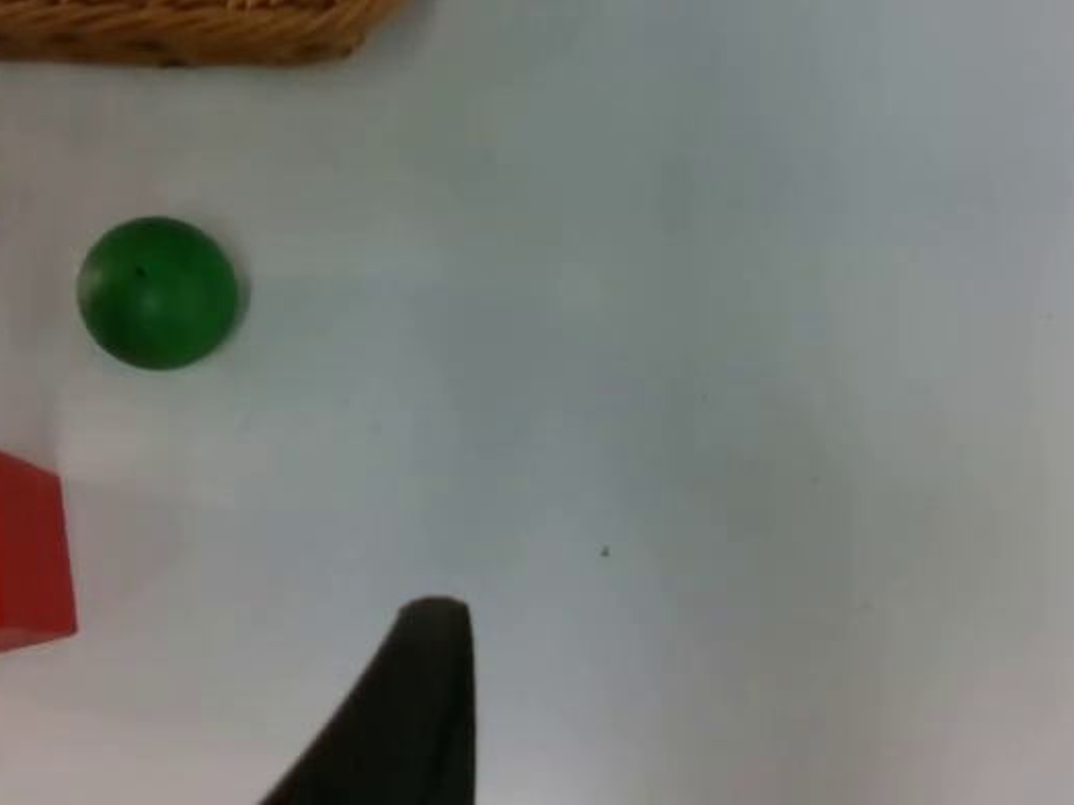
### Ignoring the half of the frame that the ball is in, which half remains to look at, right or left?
right

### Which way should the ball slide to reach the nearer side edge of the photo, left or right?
left

